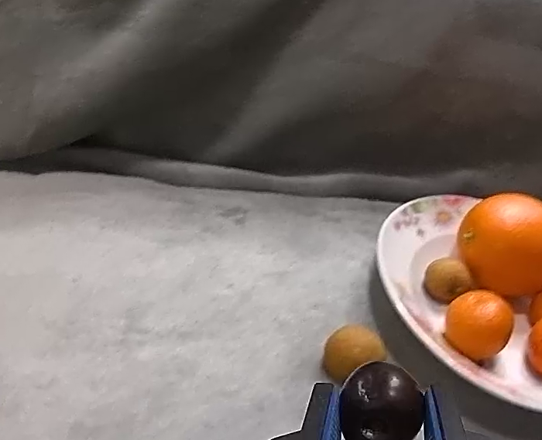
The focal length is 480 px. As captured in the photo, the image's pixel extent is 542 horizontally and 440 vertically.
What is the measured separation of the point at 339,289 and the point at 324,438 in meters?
0.175

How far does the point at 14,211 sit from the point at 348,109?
0.229 m

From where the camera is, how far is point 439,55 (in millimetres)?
289

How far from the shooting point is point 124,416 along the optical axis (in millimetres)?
184

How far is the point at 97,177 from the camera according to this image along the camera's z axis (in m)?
0.313

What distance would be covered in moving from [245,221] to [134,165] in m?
0.093

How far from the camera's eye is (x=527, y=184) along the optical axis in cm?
37.1

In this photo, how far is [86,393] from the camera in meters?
0.189

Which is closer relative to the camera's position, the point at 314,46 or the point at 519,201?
the point at 519,201

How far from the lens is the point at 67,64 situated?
269mm

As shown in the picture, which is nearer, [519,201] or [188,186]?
[519,201]

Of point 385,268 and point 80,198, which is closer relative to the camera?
point 385,268

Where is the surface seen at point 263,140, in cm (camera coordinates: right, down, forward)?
(-0.6, -5.6, 33.3)

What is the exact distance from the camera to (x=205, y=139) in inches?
13.22

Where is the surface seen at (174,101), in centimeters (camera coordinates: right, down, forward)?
(-6.6, -7.8, 30.7)

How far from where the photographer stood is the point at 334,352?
0.688 ft

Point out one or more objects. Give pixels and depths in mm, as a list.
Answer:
- longan (349,350): 207 mm
- grey blanket (121,318): 225 mm

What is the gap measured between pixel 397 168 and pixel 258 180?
4.19 inches
